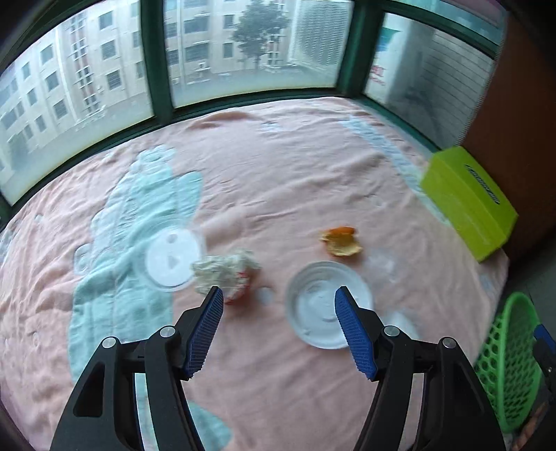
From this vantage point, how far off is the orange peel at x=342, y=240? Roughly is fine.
26 cm
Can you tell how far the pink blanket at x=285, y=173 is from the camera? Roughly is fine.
34 cm
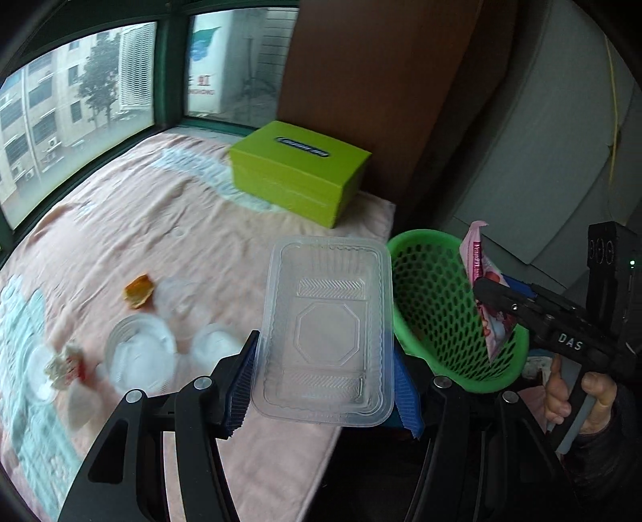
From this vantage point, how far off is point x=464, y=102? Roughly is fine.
49 cm
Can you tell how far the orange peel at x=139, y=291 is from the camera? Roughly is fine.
25 cm
